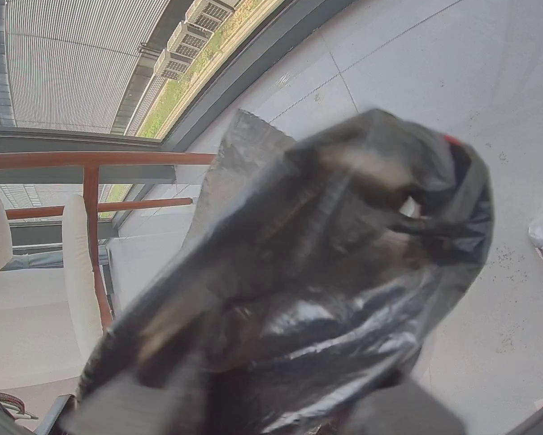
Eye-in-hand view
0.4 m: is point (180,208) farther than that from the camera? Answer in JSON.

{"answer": true}

